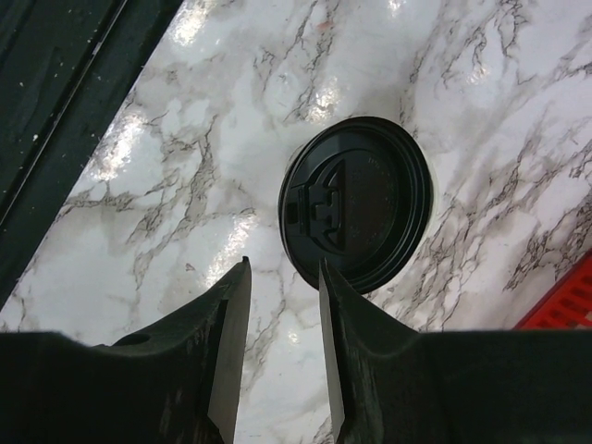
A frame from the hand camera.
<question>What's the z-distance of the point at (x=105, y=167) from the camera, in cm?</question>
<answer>27.8 cm.</answer>
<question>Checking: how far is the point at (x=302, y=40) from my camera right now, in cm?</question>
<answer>27.2 cm.</answer>
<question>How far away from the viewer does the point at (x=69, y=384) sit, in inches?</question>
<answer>1.5 in.</answer>
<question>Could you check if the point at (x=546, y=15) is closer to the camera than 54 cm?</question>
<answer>Yes.</answer>
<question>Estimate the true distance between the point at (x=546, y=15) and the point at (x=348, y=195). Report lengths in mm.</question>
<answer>258 mm.</answer>
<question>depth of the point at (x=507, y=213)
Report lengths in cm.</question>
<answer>33.5 cm.</answer>
